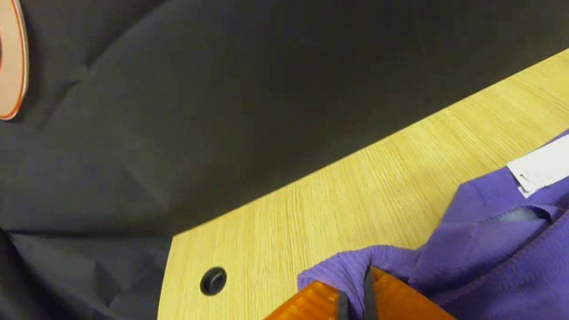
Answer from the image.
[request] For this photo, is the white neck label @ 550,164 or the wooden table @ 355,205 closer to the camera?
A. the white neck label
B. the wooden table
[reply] A
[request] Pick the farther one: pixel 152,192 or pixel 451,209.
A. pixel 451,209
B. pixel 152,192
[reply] B
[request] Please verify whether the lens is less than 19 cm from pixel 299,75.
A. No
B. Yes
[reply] A
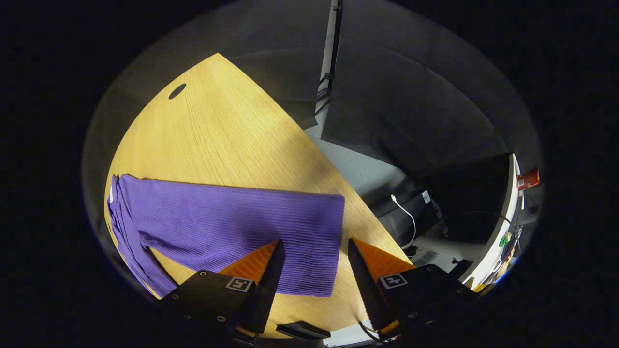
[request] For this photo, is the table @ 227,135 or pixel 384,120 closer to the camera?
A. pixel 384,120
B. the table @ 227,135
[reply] B
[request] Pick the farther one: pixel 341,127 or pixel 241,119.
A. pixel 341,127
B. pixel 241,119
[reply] A
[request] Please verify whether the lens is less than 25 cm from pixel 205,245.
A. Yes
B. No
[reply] A
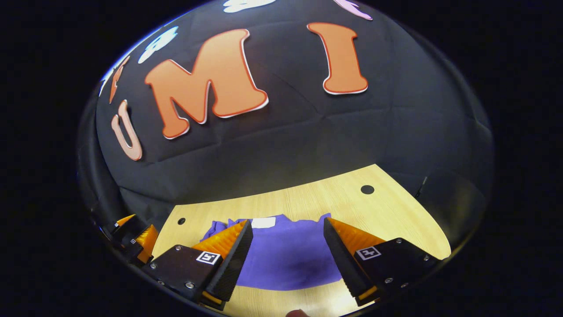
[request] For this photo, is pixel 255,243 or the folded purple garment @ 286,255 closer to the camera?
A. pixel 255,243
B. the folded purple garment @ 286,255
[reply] B
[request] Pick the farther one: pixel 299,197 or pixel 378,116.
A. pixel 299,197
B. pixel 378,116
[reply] A
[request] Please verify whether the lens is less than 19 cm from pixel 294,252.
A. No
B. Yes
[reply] A
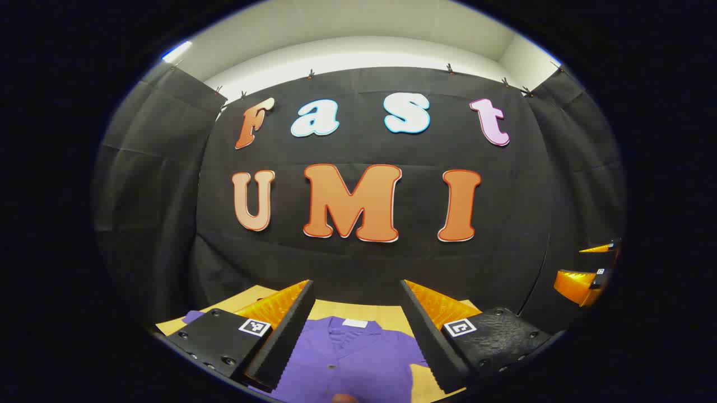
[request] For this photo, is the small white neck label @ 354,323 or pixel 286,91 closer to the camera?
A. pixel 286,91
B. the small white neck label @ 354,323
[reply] B
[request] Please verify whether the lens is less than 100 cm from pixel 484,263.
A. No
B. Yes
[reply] B
